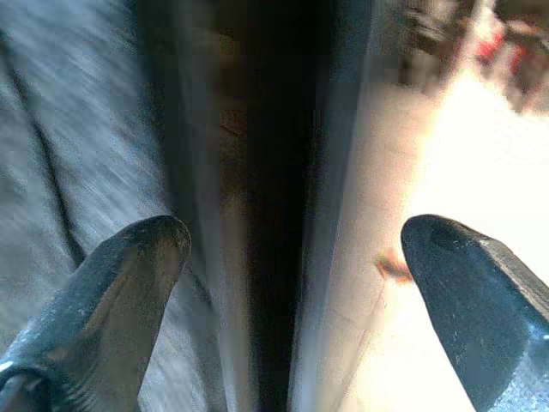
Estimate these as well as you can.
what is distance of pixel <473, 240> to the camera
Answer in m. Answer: 0.073 metres
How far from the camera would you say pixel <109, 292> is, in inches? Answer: 2.4 inches
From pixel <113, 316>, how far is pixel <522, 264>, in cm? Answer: 7.7 centimetres
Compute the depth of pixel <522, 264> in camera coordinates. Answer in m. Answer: 0.066 metres
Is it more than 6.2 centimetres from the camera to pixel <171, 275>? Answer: Yes
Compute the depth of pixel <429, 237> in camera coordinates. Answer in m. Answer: 0.085 metres
